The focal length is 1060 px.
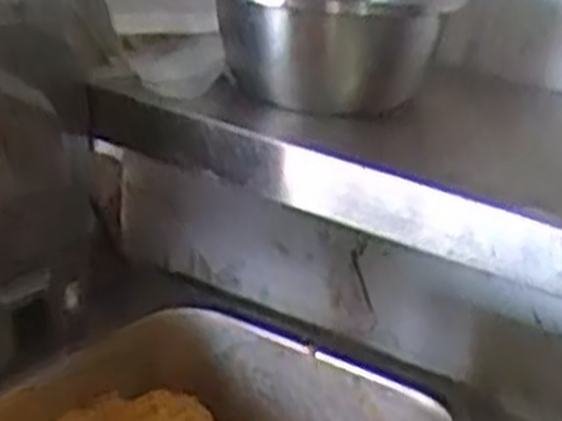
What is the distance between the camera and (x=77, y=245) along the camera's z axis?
71.8 centimetres

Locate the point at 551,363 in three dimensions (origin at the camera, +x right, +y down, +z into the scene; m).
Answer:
(0.247, 0.140, 0.960)

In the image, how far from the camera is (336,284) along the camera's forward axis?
106.5cm

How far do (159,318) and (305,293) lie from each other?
35.7 centimetres

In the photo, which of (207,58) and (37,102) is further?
(207,58)

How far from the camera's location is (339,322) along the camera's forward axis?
1082mm

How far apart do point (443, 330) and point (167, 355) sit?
34.1 centimetres

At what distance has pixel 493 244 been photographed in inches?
24.89

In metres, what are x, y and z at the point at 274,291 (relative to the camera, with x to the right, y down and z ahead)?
(-0.007, 0.084, 1.107)

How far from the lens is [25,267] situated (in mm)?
726

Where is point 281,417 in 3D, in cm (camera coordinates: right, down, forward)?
(0.0, 15.1, 78.2)

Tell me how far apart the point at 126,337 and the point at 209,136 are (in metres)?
0.158

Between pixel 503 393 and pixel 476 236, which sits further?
pixel 503 393

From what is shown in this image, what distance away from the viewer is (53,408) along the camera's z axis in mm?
695

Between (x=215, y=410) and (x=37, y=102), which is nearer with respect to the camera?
(x=37, y=102)

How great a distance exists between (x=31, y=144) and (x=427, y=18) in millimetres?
298

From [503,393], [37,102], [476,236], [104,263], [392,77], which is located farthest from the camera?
[104,263]

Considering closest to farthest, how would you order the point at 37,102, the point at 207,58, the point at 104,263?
the point at 37,102, the point at 207,58, the point at 104,263

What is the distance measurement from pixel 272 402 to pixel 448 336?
298mm

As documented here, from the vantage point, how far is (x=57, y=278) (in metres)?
0.754

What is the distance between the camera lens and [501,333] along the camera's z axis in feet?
3.186

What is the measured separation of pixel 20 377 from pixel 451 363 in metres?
0.485

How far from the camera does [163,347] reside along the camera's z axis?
773 millimetres
